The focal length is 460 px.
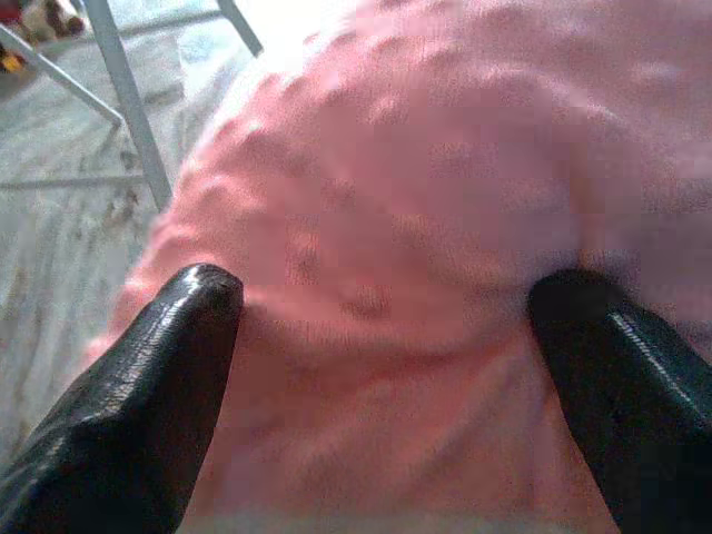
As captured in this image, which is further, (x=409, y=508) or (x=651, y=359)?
(x=409, y=508)

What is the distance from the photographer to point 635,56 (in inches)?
3.80

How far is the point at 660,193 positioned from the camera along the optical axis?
0.278 feet

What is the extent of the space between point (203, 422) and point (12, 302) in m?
0.813

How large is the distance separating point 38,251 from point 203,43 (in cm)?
54.3

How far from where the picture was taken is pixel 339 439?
0.295 ft

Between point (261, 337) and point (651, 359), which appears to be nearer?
point (651, 359)

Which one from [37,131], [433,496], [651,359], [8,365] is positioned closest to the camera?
[651,359]

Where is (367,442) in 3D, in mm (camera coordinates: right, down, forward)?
(2, 35, 89)

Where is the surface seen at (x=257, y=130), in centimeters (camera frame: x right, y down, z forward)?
(-2.7, -3.6, 12.1)

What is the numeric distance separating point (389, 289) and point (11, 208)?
1.000m

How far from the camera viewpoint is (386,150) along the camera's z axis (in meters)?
0.101

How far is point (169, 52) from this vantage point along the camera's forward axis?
3.235ft

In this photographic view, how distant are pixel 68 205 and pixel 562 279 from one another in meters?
0.909

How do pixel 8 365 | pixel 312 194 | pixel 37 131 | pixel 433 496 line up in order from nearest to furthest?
pixel 433 496, pixel 312 194, pixel 8 365, pixel 37 131

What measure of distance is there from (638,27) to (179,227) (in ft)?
0.394

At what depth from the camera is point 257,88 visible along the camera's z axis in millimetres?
133

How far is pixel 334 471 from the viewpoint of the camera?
8.8 cm

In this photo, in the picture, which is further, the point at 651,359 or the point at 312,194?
the point at 312,194

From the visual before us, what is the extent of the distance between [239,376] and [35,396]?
2.165 feet

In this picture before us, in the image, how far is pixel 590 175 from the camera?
0.089 metres

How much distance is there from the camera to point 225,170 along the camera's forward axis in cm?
12.3

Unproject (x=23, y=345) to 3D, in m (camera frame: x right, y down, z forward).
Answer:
(-0.487, 0.115, 0.650)
